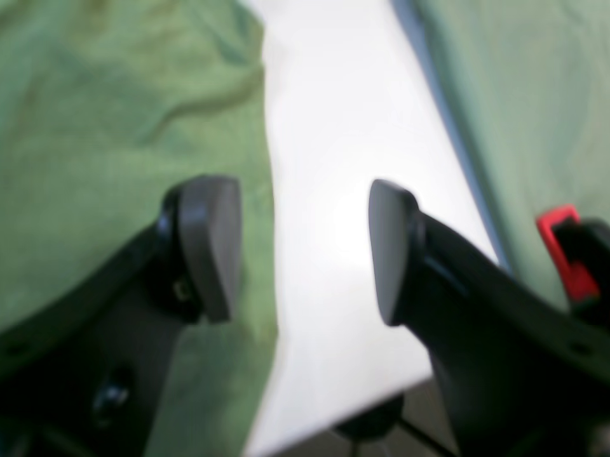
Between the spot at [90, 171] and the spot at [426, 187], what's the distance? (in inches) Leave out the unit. 7.1
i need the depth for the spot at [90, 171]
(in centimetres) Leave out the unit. 16.3
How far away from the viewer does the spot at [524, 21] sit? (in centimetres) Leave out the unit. 26.1
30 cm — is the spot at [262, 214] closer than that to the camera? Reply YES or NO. YES
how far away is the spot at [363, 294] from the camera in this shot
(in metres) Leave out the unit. 0.189
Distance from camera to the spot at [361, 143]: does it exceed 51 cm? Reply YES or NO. NO
